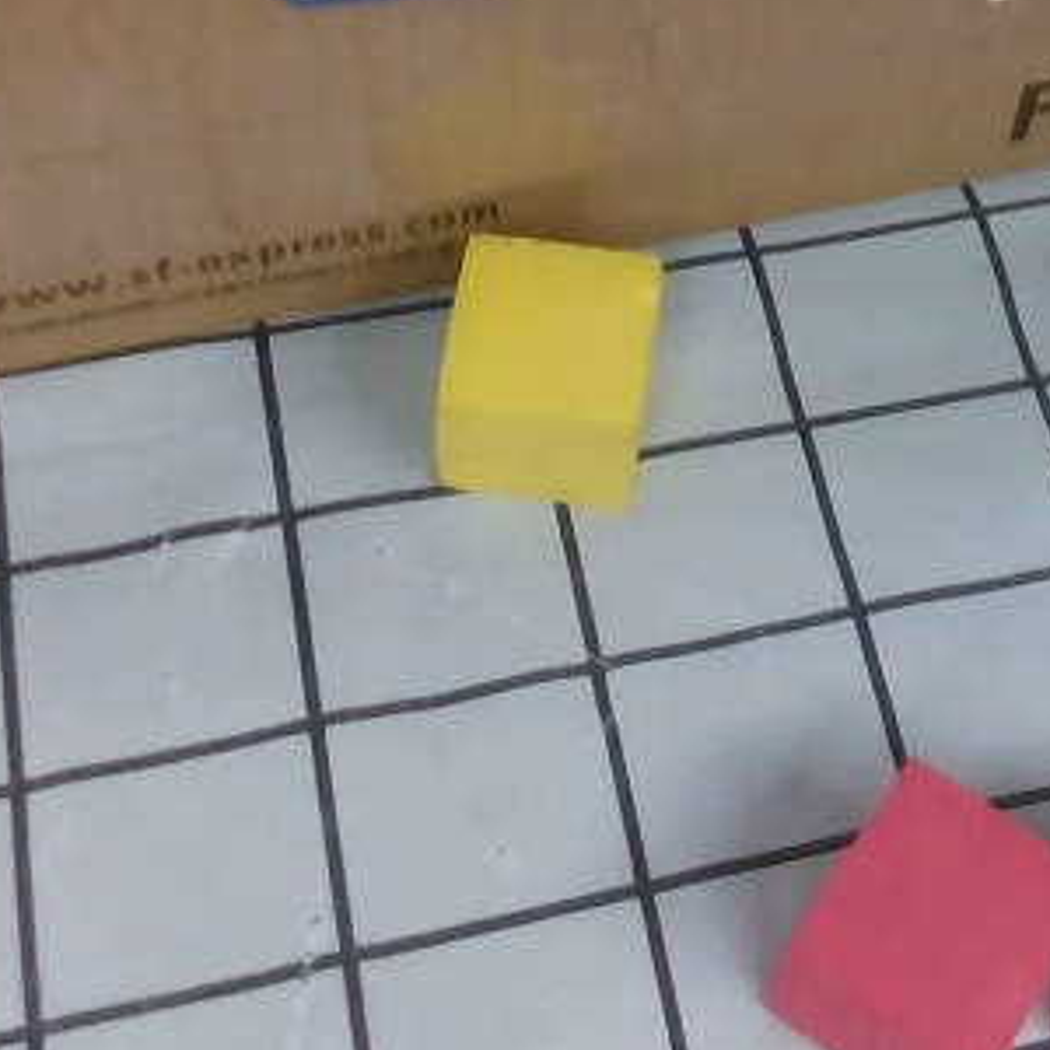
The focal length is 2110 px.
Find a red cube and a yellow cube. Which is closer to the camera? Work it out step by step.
Red cube: pixel (936, 939), depth ~ 31.8 cm
Yellow cube: pixel (554, 327), depth ~ 37.0 cm
Compare the depths: 31.8 < 37.0
Closer: red cube
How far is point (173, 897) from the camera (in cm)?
34.3
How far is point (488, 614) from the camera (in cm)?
37.7
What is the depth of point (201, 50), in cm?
32.4
